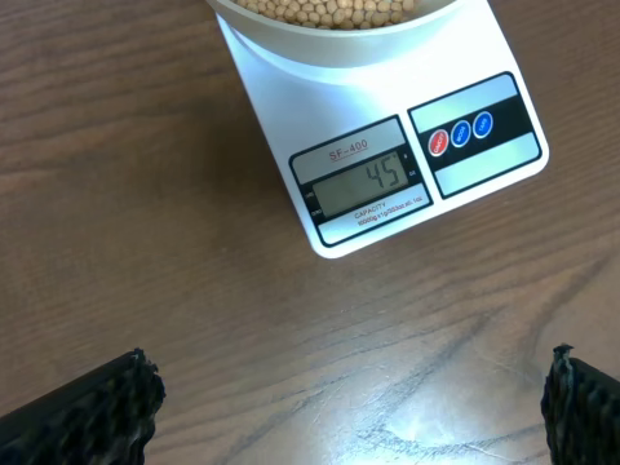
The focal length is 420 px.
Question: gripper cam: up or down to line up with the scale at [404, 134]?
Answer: up

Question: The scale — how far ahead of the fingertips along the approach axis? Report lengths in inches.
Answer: 6.6

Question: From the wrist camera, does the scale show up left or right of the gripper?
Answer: right

